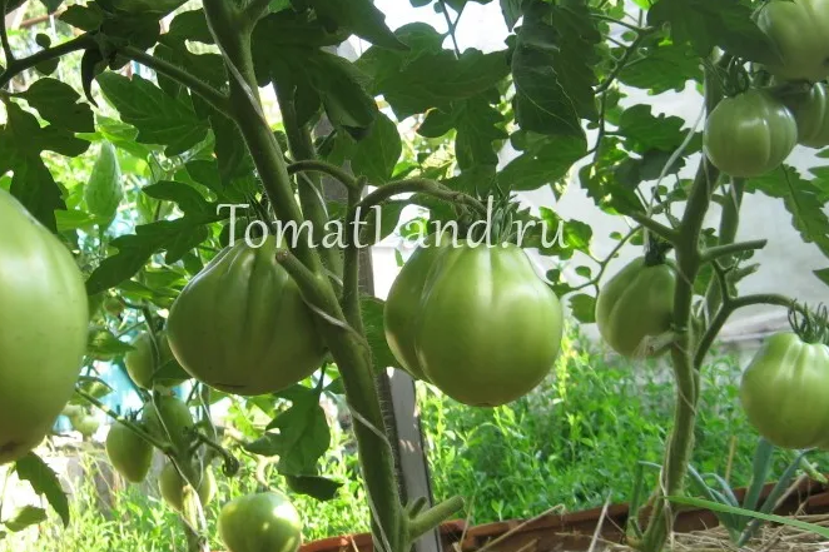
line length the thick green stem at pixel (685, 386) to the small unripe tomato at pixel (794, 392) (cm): 6.9
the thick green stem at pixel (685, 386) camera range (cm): 92.3
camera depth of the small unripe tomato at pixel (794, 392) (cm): 92.0
